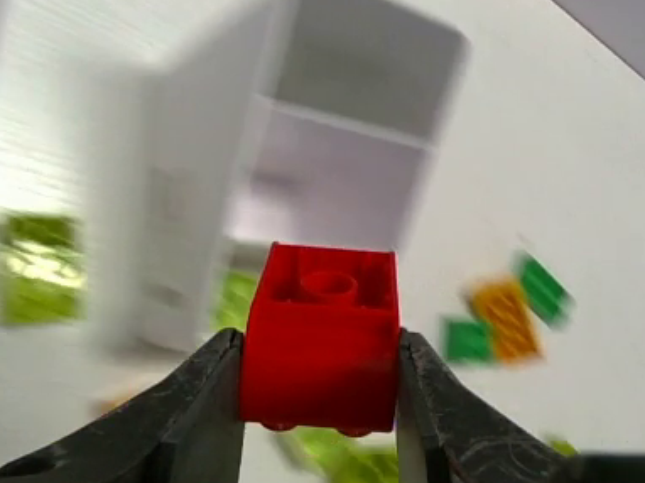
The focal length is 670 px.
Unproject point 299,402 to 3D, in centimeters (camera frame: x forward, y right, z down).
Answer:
(13.3, -0.5, 3.3)

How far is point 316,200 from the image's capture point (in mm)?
378

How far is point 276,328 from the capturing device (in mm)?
136

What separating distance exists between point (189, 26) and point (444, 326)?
0.259 meters

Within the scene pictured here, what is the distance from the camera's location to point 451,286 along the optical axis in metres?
0.477

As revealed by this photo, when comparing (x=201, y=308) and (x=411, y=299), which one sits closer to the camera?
(x=201, y=308)

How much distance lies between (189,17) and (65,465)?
328 millimetres

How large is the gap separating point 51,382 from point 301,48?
192mm

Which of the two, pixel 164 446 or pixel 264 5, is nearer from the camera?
pixel 164 446

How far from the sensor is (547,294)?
53.1 cm

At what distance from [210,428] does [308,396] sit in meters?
0.034

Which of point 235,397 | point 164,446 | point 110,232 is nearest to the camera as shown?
point 164,446

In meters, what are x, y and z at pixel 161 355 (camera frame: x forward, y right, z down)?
(0.341, -0.083, 0.059)

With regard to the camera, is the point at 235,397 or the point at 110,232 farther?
the point at 110,232

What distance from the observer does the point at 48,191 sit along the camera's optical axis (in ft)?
1.030

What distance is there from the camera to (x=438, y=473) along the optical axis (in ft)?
0.244

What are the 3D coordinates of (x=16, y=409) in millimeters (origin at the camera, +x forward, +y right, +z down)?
(298, -138, 76)

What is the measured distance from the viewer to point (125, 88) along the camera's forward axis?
0.340 metres

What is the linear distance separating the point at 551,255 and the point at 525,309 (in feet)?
0.282

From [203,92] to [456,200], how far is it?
0.245m

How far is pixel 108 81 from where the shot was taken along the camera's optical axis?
1.099 ft

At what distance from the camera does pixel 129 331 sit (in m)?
0.332

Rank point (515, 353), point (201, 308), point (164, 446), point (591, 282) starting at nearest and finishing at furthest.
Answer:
point (164, 446) → point (201, 308) → point (515, 353) → point (591, 282)
